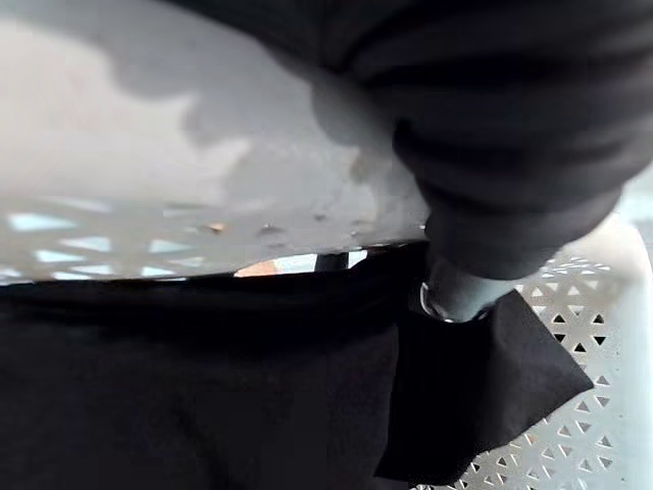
**Question:** I want to know how far pixel column 587, row 308 is from the camera. Measure in m. Format: JSON
**Answer:** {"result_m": 0.173}

**Question:** How far back from the lens is pixel column 16, row 426? Measure in m. Format: JSON
**Answer:** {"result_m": 0.108}

**Question:** How far from the camera would you say pixel column 609, row 168 is? Measure in m. Format: JSON
**Answer:** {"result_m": 0.051}

**Question:** Is the separation between pixel column 122, row 194 and the camera under 0.1 m? Format: JSON
**Answer:** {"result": true}

**Question:** How big is the depth gap between pixel column 113, row 362 and pixel column 369, row 167? Measure in m. Format: JSON
**Answer:** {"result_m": 0.036}

